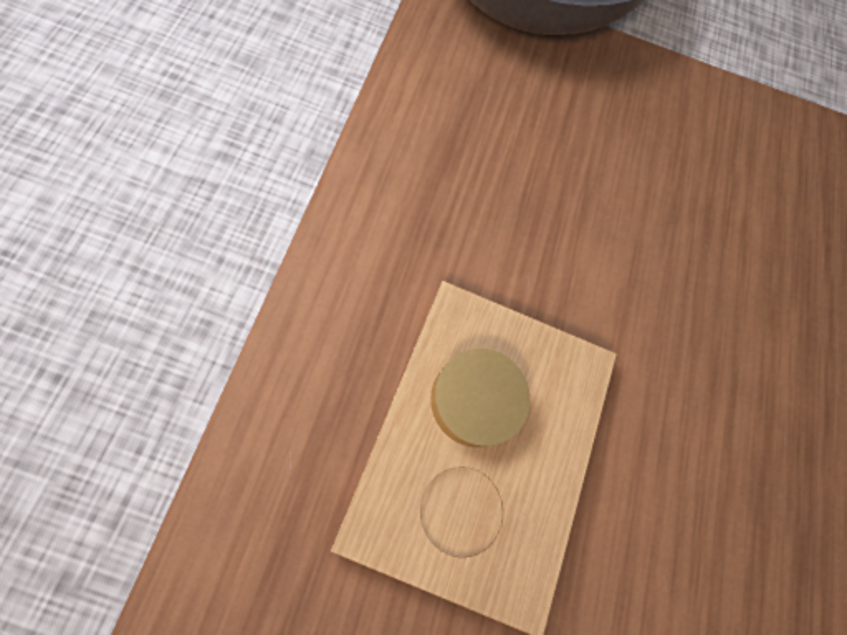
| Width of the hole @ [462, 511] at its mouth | 4.5 cm |
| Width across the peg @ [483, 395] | 5.2 cm |
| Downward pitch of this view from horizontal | 71 degrees |
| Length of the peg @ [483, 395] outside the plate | 1.8 cm |
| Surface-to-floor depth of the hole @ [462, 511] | 0.3 cm |
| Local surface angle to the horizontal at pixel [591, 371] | 0 degrees |
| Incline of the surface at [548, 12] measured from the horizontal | 75 degrees |
